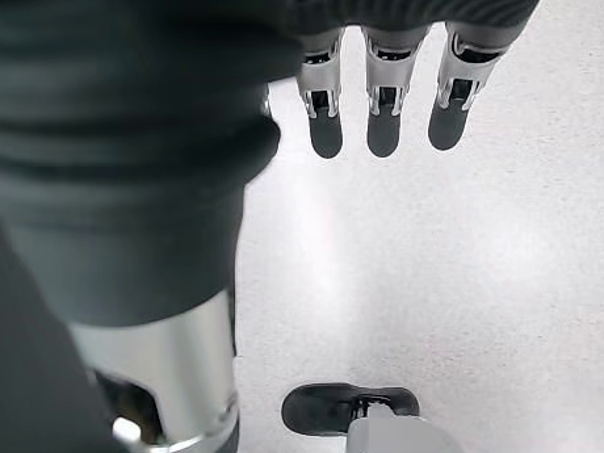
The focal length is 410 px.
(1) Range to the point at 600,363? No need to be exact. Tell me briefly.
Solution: From the viewpoint of this photo, the point at 600,363 is 0.52 m away.
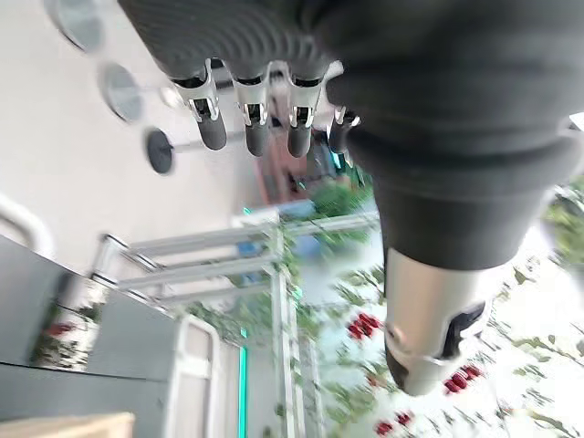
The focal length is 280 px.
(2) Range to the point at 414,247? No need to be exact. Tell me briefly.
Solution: From the viewpoint of this photo, the point at 414,247 is 0.08 m away.
